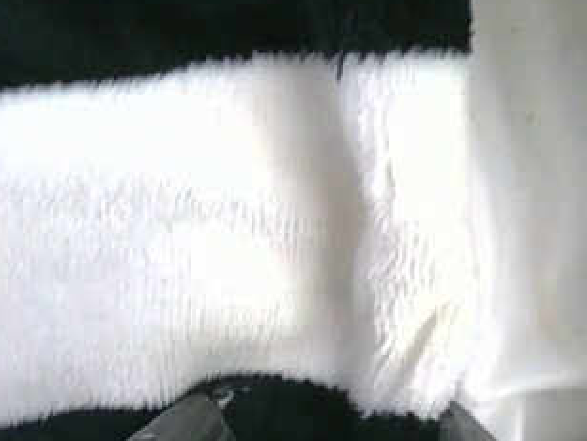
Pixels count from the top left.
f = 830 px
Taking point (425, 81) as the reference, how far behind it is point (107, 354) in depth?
About 0.9 inches
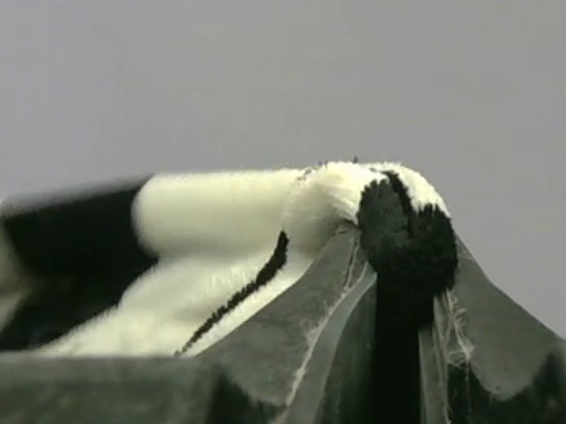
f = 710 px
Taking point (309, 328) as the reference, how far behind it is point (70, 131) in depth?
About 25.9 inches
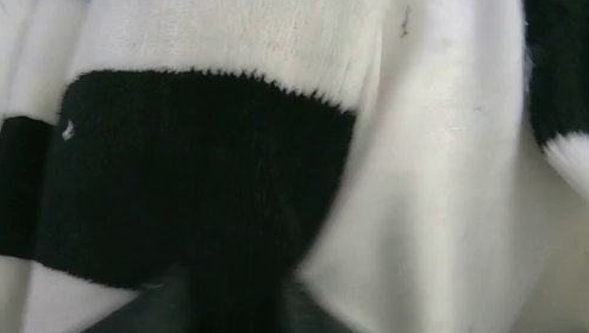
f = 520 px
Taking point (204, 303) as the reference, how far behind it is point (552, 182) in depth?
About 1.1 inches
